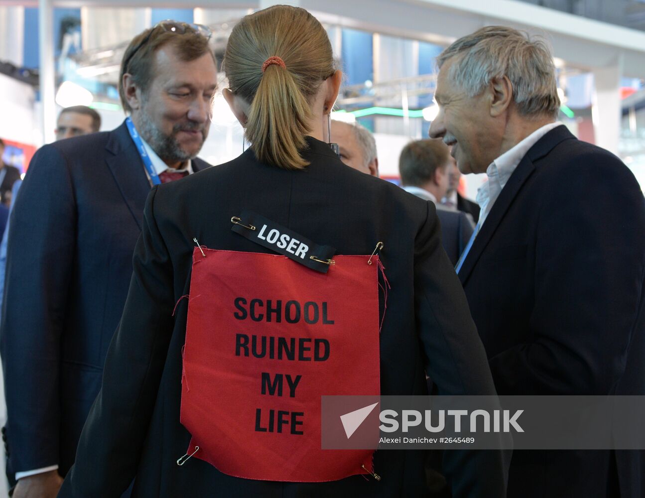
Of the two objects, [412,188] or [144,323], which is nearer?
[144,323]

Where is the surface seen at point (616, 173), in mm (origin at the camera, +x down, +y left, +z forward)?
(-170, -659, 1438)

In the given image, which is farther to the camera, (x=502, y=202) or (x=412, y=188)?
(x=412, y=188)

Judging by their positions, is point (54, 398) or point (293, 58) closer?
point (293, 58)

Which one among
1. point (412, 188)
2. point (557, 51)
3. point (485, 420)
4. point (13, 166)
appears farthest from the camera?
point (13, 166)

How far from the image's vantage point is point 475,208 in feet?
14.0

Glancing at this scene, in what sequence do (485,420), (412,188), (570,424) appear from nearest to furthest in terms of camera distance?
(485,420), (570,424), (412,188)

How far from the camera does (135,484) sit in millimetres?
1206

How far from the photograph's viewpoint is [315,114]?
1.19 metres

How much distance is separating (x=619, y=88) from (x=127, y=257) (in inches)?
264

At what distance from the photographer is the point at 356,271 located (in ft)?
3.68

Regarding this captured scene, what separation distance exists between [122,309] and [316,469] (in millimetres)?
837

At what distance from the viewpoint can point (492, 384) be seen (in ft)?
3.82

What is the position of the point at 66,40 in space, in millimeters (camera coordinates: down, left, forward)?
(-3175, 3883, 9766)

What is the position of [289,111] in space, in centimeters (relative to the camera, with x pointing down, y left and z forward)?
(-24, 6, 111)

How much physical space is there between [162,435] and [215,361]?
0.19 m

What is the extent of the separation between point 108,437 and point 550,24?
6.13 m

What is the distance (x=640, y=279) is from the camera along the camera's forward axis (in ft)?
4.65

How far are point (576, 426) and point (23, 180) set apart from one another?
1613 millimetres

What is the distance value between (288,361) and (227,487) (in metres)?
0.25

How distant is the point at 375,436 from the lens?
114 cm

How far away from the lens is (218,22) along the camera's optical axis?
9492 millimetres

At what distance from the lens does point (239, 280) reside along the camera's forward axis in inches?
44.4
